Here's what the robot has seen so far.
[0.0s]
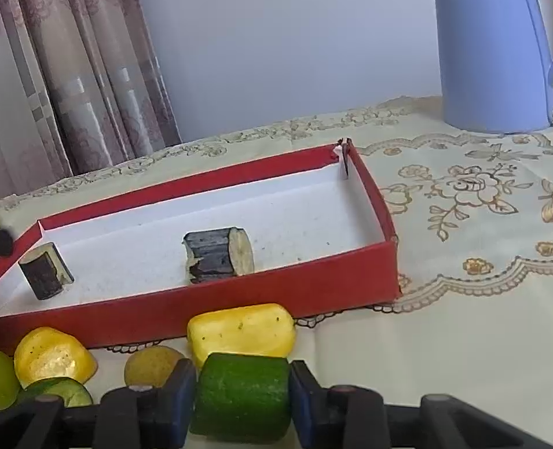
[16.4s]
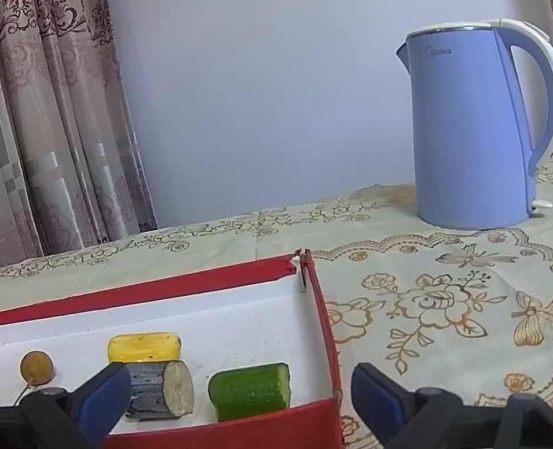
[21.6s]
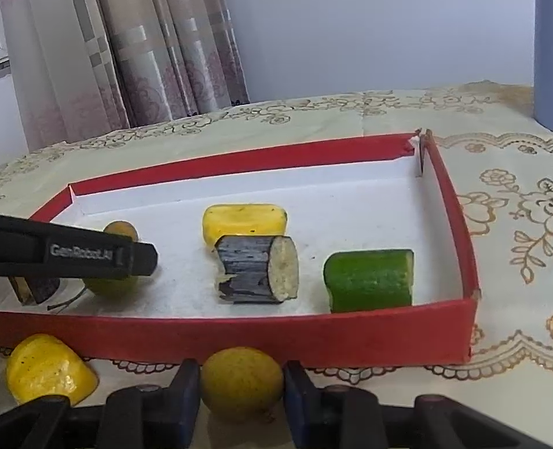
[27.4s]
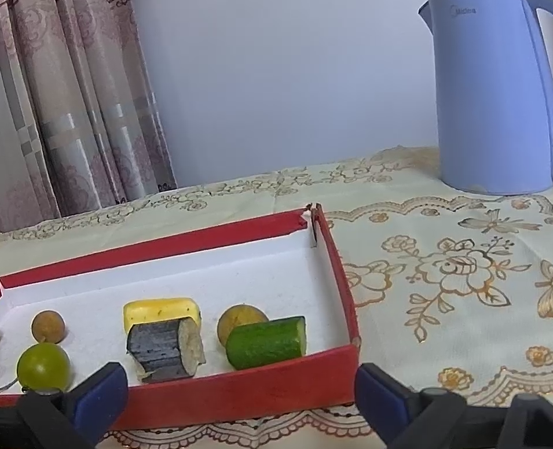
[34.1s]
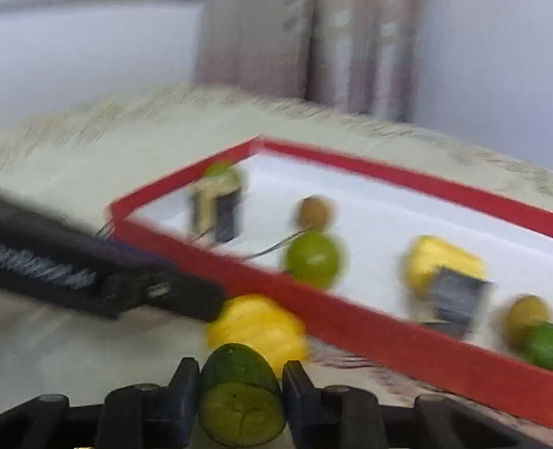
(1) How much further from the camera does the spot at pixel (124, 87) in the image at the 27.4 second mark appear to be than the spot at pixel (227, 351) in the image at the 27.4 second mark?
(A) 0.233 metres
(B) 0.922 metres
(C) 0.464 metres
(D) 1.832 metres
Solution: (B)
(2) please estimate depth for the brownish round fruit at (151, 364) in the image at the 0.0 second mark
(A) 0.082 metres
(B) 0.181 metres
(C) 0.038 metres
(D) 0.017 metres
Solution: (B)
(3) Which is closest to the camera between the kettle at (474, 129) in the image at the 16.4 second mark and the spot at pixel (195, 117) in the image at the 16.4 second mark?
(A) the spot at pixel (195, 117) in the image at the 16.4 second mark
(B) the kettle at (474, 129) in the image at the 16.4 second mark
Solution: (B)
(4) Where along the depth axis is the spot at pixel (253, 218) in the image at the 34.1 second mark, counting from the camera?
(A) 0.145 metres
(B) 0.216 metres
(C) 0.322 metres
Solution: (C)
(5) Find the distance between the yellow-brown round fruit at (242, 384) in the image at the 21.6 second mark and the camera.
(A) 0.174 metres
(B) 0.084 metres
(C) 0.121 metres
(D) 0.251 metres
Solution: (C)
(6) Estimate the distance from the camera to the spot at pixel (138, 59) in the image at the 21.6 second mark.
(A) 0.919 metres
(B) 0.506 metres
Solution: (A)
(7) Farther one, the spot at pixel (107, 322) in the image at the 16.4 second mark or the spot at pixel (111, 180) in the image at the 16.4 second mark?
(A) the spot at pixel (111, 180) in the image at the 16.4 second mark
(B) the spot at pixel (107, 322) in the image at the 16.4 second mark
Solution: (A)
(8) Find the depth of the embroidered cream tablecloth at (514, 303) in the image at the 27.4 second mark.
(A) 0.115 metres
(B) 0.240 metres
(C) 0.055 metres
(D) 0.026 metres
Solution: (B)
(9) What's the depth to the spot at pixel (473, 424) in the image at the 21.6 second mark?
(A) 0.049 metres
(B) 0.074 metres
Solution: (B)
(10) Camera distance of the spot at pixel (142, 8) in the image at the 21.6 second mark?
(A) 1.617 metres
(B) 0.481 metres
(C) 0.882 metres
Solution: (C)
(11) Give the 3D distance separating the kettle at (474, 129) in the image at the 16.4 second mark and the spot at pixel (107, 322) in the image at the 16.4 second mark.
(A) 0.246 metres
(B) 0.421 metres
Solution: (B)
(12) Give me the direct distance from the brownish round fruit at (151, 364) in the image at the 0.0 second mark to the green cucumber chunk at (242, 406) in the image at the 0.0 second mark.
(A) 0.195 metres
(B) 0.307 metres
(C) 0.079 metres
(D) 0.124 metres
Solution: (C)
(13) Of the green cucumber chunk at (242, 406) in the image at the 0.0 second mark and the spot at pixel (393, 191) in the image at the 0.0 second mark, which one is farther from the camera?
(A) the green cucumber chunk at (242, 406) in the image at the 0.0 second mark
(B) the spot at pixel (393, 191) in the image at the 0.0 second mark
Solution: (B)
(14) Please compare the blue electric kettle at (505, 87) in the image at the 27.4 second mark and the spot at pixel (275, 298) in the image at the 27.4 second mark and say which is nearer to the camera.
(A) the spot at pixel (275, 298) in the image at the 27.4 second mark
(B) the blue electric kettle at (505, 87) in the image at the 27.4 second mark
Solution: (A)
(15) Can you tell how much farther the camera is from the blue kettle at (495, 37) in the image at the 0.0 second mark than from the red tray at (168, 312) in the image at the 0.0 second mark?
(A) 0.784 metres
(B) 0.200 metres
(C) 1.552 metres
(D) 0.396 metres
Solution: (B)
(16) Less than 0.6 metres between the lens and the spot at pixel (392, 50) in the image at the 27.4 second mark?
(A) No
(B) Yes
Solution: (A)
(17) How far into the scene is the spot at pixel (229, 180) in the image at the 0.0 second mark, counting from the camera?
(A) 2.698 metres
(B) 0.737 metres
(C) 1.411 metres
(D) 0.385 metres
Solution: (D)
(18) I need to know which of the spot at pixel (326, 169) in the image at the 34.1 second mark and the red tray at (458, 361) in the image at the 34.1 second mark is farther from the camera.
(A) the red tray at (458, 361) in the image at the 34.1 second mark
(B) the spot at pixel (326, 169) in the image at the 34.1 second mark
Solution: (B)
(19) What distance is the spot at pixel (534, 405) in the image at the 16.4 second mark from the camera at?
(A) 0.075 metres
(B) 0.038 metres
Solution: (A)
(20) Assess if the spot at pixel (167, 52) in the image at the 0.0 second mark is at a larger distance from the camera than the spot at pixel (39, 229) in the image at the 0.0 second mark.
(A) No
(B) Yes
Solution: (B)
